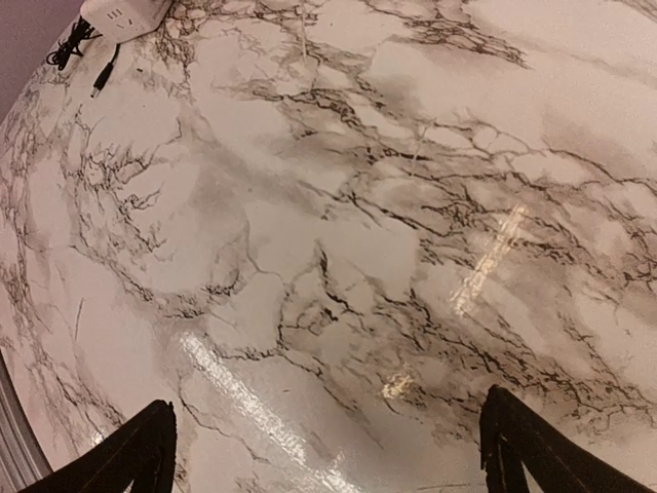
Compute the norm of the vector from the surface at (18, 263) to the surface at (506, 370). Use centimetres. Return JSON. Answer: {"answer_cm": 36}
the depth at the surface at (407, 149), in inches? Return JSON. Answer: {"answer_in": 6}
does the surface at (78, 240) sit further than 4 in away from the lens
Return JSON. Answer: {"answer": true}
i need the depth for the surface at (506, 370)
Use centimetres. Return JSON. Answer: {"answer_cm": 11}
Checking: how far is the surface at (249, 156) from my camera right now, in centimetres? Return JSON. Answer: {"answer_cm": 17}
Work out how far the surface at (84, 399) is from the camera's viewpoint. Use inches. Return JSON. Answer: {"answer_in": 7}
